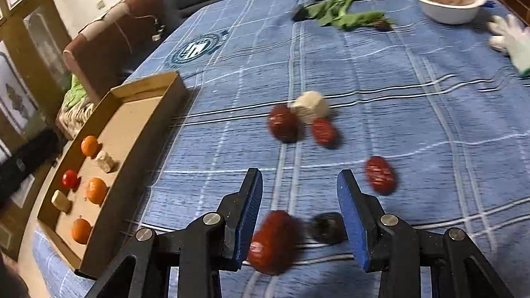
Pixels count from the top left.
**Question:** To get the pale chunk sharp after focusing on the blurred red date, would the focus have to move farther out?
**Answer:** yes

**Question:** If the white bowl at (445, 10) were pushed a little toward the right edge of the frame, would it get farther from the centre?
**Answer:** yes

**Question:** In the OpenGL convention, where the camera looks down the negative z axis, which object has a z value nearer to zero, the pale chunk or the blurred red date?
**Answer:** the blurred red date

